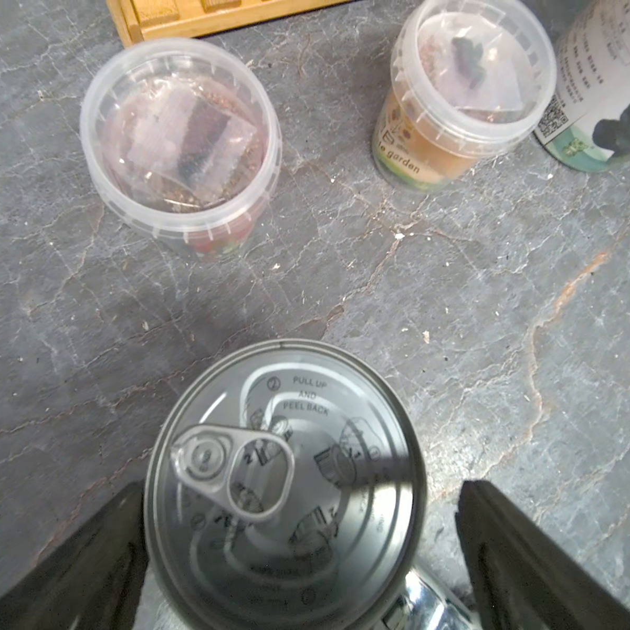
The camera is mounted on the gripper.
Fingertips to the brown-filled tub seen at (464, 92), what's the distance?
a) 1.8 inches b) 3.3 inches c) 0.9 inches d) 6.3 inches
d)
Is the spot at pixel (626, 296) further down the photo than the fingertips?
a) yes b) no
b)
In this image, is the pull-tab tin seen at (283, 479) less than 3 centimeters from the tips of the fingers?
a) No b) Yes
b)
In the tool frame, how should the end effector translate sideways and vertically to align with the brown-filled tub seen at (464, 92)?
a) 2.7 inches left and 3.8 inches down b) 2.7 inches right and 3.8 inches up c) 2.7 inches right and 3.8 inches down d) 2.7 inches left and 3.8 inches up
b)
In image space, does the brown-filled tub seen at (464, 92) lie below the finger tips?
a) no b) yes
a)
